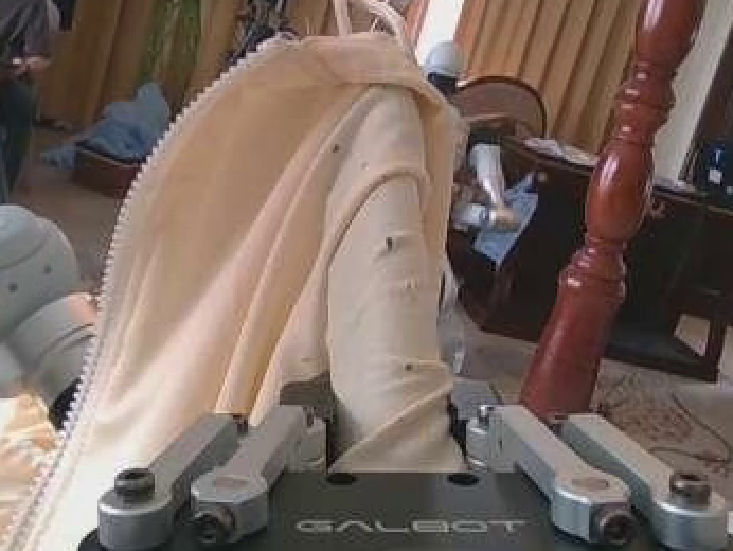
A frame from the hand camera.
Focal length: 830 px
In the depth comparison of pixel [706, 117] and pixel [672, 416], the closer one is pixel [672, 416].
Seen from the camera, pixel [140, 47] lies at a depth of 15.6 ft.
From where the picture was taken, pixel [560, 130] is about 17.8 ft away.
Comparing how far pixel [721, 191] and pixel [236, 20] are from the camera, the farther is pixel [236, 20].
